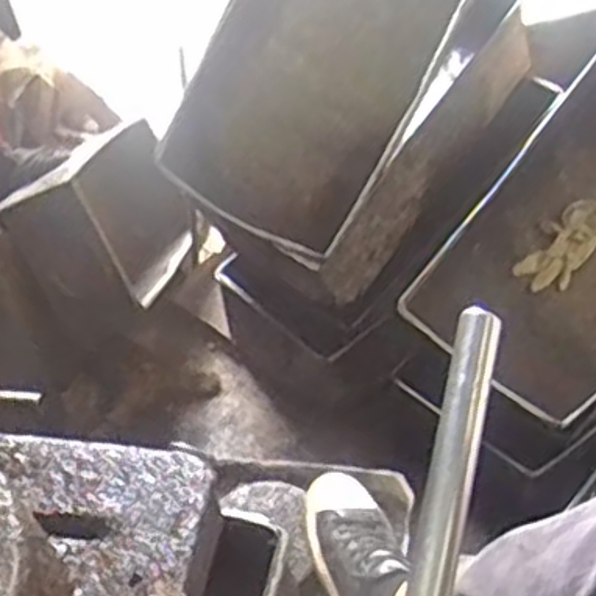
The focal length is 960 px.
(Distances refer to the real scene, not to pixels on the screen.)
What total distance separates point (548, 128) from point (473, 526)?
2.216ft

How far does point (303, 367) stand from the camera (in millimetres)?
1747

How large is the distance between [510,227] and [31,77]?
104.8cm

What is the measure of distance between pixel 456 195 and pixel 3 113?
0.986 m

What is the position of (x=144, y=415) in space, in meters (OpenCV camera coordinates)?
(-0.290, 0.227, 1.841)

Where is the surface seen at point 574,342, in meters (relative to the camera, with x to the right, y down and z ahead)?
(0.462, 0.074, 1.568)

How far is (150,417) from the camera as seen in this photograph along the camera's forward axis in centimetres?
184.0

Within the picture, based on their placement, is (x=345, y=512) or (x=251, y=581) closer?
(x=251, y=581)

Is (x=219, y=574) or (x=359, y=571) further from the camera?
(x=359, y=571)

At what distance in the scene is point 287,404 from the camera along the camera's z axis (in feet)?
6.078

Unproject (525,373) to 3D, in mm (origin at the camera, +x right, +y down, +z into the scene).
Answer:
(375, 125, 1554)

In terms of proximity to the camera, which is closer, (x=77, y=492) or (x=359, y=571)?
(x=77, y=492)

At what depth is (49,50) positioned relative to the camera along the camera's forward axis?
2.334 metres

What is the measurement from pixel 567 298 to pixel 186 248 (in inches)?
31.26

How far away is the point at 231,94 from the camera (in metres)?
1.645

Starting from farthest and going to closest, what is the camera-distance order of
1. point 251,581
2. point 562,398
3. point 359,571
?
point 562,398 > point 359,571 > point 251,581

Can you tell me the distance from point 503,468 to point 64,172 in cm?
89.3

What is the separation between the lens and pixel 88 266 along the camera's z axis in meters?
1.747

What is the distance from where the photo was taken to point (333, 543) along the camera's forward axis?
3.310ft

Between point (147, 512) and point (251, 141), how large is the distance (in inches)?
46.18

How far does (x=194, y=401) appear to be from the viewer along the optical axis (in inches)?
73.21

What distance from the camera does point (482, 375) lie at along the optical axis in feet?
1.516

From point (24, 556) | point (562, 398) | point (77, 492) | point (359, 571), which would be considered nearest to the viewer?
point (24, 556)
